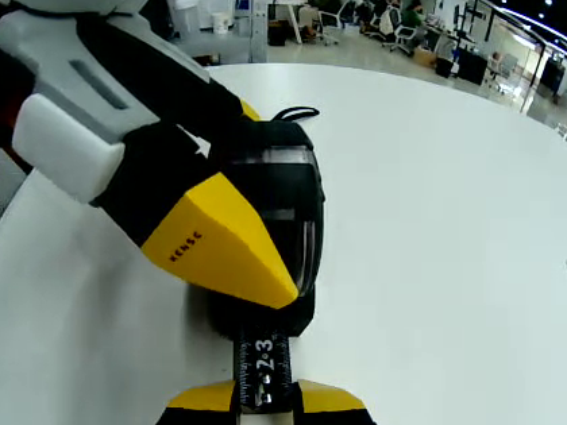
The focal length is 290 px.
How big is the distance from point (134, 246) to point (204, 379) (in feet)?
0.33

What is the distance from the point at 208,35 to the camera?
0.89 metres

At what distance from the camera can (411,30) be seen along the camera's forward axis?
13.005 ft

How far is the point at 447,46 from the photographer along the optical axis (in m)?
3.59

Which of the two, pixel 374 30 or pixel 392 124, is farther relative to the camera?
pixel 374 30

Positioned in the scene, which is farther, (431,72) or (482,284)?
(431,72)

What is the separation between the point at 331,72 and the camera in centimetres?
44.7

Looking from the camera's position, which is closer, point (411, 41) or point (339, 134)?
point (339, 134)

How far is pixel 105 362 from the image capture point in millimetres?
114

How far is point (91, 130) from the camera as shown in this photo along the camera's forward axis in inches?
2.19

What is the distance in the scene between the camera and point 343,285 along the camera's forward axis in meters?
0.16

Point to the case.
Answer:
(276,234)

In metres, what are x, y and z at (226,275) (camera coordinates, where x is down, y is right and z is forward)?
(0.018, -0.017, 0.081)

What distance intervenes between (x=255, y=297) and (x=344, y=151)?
20.3cm

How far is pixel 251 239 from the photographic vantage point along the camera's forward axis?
80 mm

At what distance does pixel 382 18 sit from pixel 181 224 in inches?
227.07

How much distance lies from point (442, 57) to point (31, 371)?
205.92 inches

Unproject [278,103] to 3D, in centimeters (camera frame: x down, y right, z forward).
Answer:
(-13.3, -0.4, 33.2)
